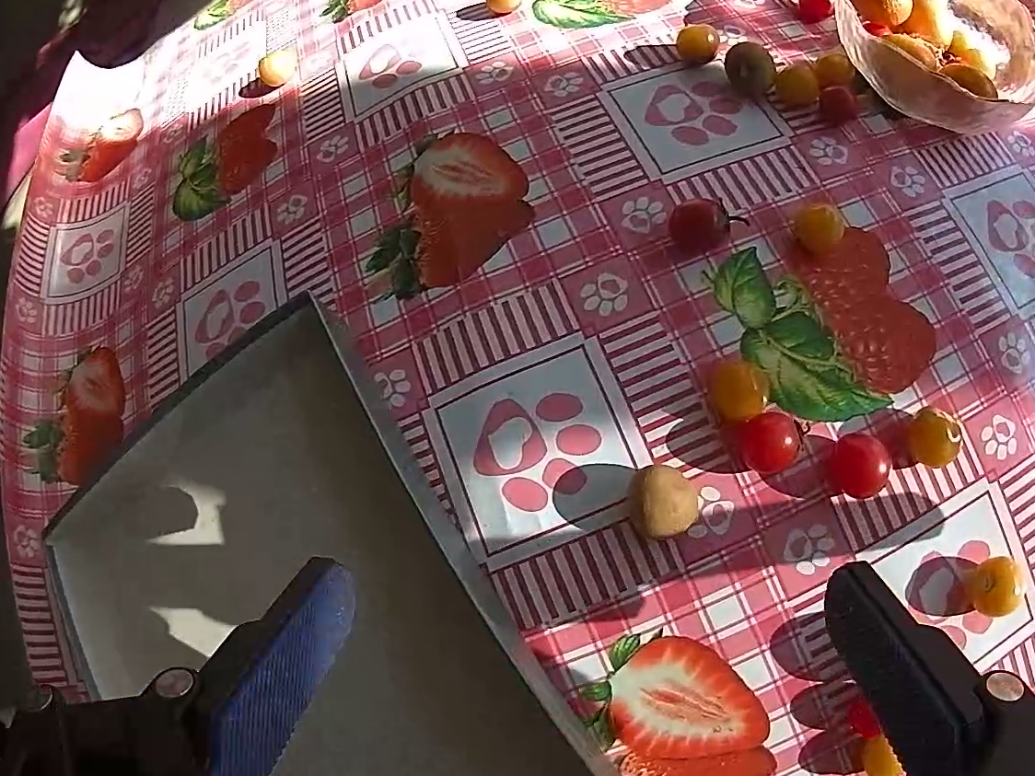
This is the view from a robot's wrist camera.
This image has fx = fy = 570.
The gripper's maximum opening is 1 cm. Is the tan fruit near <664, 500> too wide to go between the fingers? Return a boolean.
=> true
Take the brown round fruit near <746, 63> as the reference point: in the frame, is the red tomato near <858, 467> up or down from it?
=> down
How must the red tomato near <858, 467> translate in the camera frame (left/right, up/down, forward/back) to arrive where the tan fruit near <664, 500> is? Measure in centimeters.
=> 7.0 to the left, then 1.0 down, then 0.2 forward
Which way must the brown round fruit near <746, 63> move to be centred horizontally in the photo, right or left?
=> left
